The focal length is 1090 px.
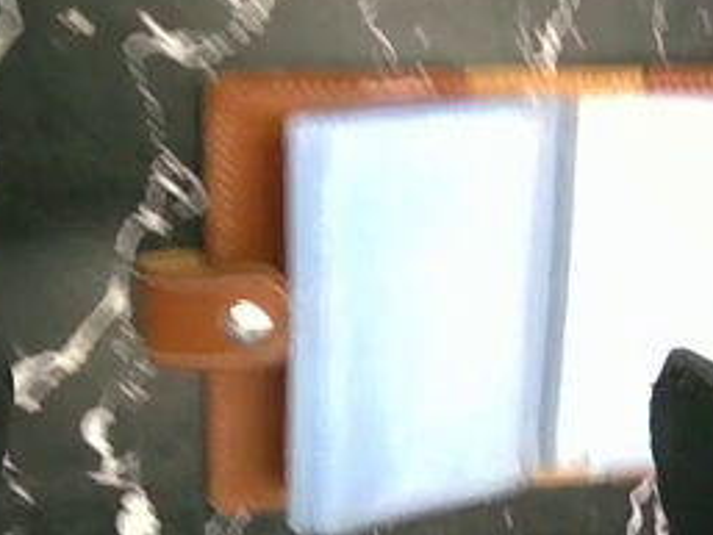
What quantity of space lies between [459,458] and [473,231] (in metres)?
0.055

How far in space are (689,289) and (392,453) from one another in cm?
7.8

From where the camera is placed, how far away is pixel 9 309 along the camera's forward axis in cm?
23.6

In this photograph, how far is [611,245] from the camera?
0.247m

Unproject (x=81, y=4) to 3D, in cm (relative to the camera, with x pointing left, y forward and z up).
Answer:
(5.6, 22.0, 5.4)

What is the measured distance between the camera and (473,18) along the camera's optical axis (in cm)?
24.0

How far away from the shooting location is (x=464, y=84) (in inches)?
9.57

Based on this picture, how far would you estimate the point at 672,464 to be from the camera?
0.142 metres

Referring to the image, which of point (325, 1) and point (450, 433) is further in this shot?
point (450, 433)

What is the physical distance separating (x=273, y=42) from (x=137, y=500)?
11.1 centimetres

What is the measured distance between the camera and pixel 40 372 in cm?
24.2

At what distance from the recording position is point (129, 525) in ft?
0.847

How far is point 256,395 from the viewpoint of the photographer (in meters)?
0.249

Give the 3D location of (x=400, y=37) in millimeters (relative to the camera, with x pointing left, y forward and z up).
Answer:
(-10, 238, 51)

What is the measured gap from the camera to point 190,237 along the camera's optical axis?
24.0 cm

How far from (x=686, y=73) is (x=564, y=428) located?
0.288 ft

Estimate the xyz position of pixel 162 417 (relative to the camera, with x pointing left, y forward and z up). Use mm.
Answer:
(45, 252, -34)

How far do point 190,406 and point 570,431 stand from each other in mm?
90
